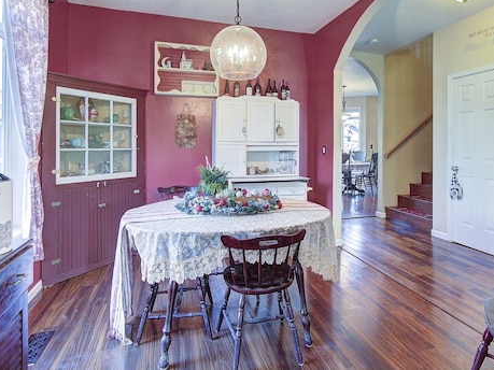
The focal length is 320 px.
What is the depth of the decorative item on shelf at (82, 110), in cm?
334.0
